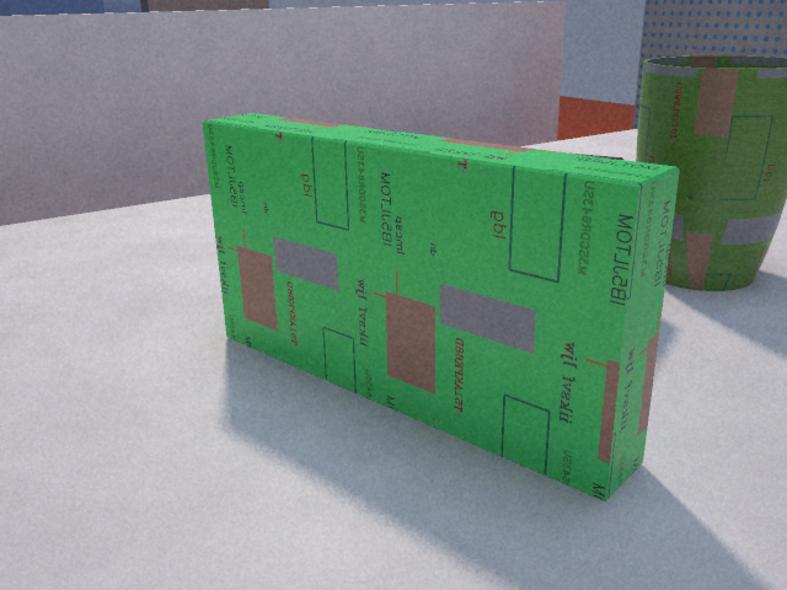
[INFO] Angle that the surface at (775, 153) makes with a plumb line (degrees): 2
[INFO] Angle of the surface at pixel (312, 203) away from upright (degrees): 0
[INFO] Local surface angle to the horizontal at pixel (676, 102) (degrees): 89
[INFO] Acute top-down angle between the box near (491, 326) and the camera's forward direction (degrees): 48
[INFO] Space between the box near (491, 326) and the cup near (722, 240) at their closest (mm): 152
